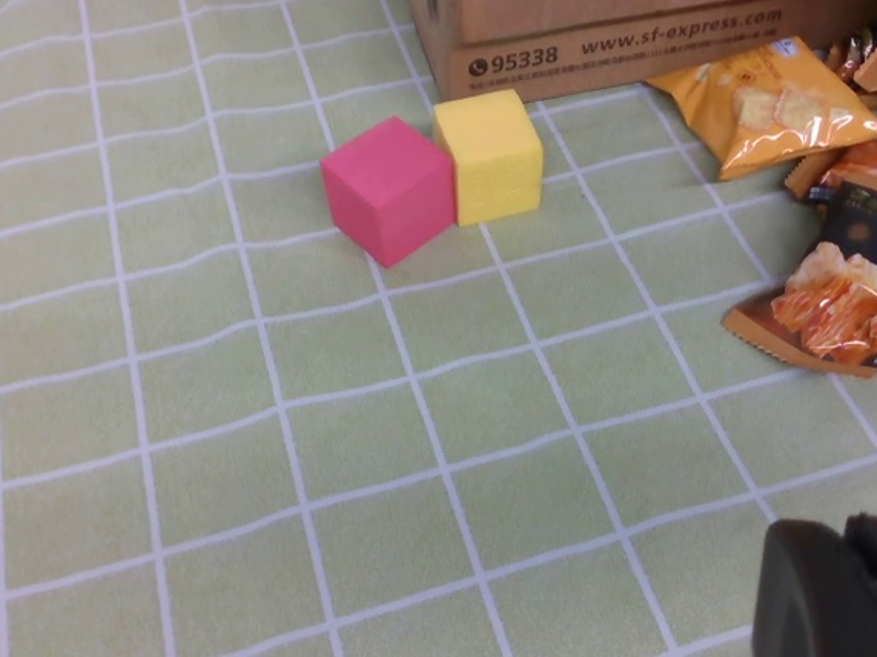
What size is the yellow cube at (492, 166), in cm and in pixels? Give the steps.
Real size ~ 4.9 cm
Endpoints: (477, 96), (504, 215)
Apparent size = sqrt((504 - 477)**2 + (215 - 96)**2) = 122 px
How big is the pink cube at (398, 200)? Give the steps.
Real size ~ 5.0 cm
Endpoints: (357, 137), (426, 242)
Apparent size = sqrt((426 - 357)**2 + (242 - 137)**2) = 126 px
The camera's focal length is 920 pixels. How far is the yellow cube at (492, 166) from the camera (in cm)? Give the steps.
Distance = focal length * real size / apparent size = 920 * 4.9 / 122 = 37.0 cm
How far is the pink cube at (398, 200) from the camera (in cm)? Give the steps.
Distance = focal length * real size / apparent size = 920 * 5.0 / 126 = 36.5 cm
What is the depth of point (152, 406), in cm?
34.2
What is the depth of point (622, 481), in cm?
32.3
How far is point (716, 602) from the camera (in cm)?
29.8
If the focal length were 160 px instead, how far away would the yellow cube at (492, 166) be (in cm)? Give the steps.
Distance = focal length * real size / apparent size = 160 * 4.9 / 122 = 6.4 cm
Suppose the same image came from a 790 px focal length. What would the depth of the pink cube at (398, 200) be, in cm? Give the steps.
Distance = focal length * real size / apparent size = 790 * 5.0 / 126 = 31.3 cm
